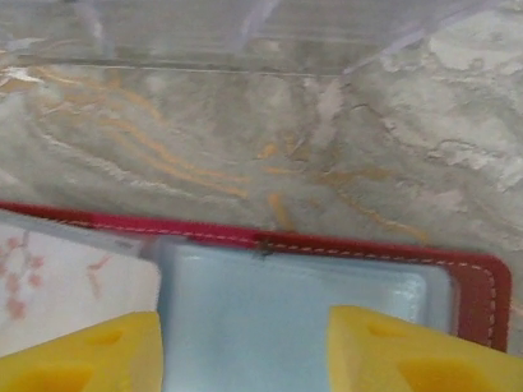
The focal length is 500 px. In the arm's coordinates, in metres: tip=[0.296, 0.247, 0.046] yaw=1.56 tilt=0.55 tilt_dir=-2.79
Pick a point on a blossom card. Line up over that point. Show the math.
Blossom card: pixel (46, 277)
Where the gripper would land: (260, 310)
Gap right in the picture ≈ -0.053 m
Gap up in the picture ≈ 0.005 m
Picture right, in the arm's axes = (cos(yaw), sin(yaw)) = (cos(1.56), sin(1.56)) = (0.011, 1.000)
Picture up, in the arm's axes = (-sin(yaw), cos(yaw)) = (-1.000, 0.011)
Move = gap right · picture right + gap up · picture up = -0.053 · (0.011, 1.000) + 0.005 · (-1.000, 0.011) = (-0.006, -0.053) m
Target = tip + move = (0.296, 0.247) + (-0.006, -0.053) = (0.290, 0.194) m
Length of the move = √((-0.006)² + (-0.053)²) = 0.053 m
Lined up to begin with (within 0.02 m)? 0.053 ≥ 0.02, so no
